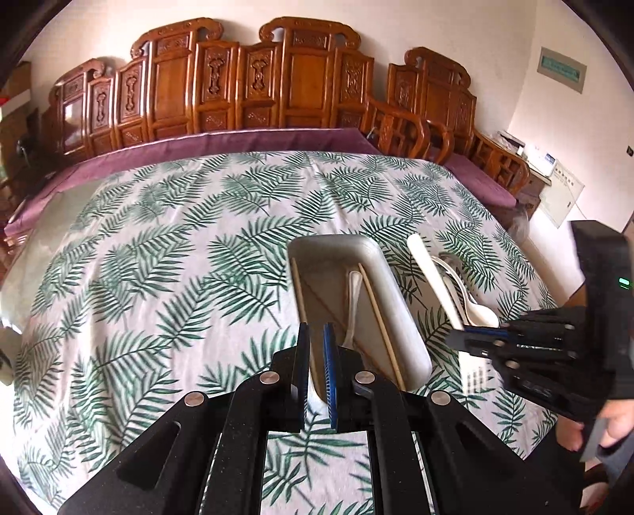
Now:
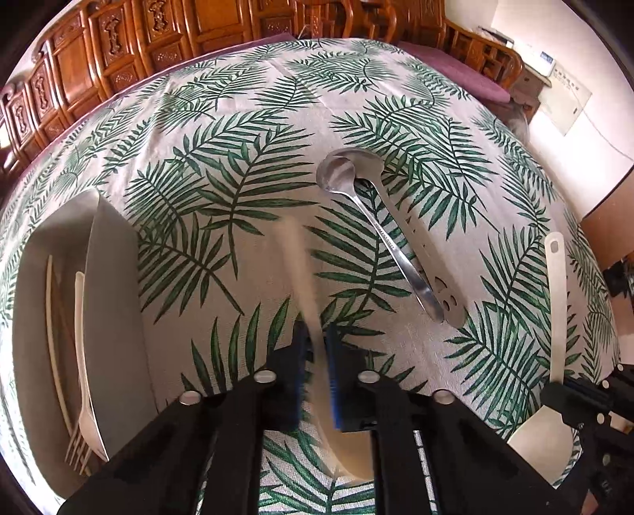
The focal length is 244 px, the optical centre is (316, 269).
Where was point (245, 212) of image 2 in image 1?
[416, 272]
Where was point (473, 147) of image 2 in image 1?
[493, 252]
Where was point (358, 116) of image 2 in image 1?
[445, 233]
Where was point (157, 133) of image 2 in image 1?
[340, 209]
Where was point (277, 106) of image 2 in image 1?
[408, 218]
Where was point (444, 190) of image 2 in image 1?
[482, 274]
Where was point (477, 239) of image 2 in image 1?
[495, 294]
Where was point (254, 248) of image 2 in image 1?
[425, 287]
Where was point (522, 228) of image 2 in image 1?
[514, 292]
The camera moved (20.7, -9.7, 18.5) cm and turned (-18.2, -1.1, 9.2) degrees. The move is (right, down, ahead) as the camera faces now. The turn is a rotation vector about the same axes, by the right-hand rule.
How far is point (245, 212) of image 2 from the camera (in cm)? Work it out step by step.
In image 1: (416, 272)
Lens distortion: too large to triangulate
Depth by eye ~ 16.0 cm
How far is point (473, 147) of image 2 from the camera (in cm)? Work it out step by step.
In image 1: (493, 252)
Lens distortion: too large to triangulate
Depth by eye ~ 20.8 cm
